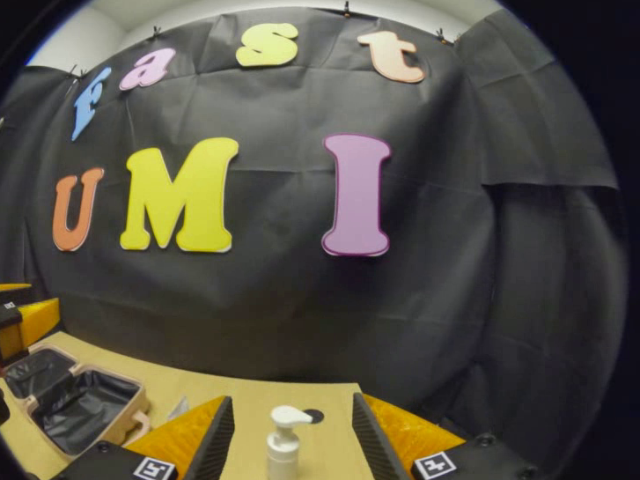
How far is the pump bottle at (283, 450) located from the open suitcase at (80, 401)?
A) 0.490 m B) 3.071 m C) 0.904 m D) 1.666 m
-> A)
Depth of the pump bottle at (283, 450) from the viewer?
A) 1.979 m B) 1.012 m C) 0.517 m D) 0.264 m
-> D)
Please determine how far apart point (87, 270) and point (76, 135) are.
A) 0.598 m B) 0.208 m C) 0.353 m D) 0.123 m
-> A)
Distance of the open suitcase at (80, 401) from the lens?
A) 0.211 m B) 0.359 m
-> B)
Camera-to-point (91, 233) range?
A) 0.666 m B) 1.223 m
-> A)
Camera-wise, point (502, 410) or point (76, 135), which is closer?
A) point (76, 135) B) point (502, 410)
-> B)
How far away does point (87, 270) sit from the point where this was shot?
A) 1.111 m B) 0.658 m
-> B)
